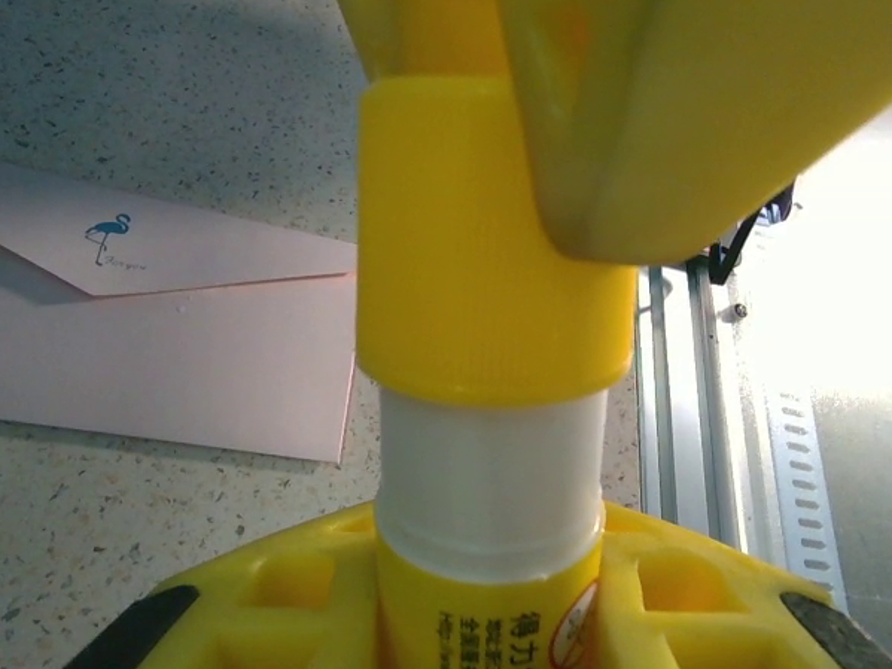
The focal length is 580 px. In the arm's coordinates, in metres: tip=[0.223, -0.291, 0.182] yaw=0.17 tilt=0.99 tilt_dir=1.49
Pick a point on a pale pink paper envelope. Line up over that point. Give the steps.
Pale pink paper envelope: pixel (240, 365)
Going straight down, the gripper lands at: (484, 529)
Error right in the picture ~ -0.054 m
Error up in the picture ~ 0.083 m
Picture right, in the arm's axes = (cos(yaw), sin(yaw)) = (cos(0.17), sin(0.17)) = (0.986, 0.169)
Picture up, in the arm's axes = (-sin(yaw), cos(yaw)) = (-0.169, 0.986)
Move = error right * picture right + error up * picture up = -0.054 * (0.986, 0.169) + 0.083 * (-0.169, 0.986) = (-0.067, 0.073) m
New position = tip + move = (0.223, -0.291) + (-0.067, 0.073) = (0.156, -0.218) m
Distance to move = sqrt((-0.067)**2 + 0.073**2) = 0.099 m
Lined up before the move (within 0.02 m)? 0.099 >= 0.02, so no
